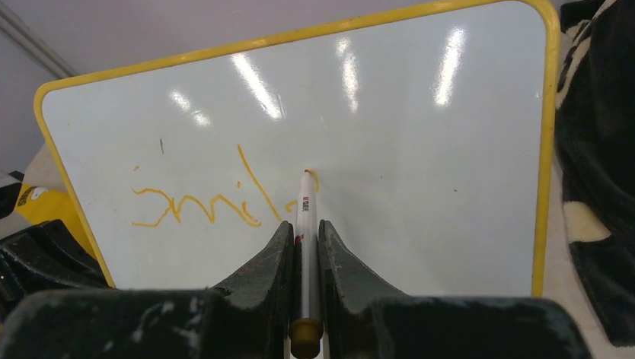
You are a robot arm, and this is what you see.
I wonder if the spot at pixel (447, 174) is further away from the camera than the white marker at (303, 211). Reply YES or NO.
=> YES
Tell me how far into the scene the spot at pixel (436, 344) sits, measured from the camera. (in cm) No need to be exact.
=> It's about 3 centimeters away.
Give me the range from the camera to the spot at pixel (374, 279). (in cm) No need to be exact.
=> Depth: 8 centimeters.
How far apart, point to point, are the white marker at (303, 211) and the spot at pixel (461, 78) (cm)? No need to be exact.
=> The distance is about 11 centimeters.
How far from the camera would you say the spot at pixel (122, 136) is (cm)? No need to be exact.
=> Roughly 24 centimeters.
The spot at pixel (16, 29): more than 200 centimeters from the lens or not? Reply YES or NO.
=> NO
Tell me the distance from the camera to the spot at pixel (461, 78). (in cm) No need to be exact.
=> Its depth is about 18 centimeters.
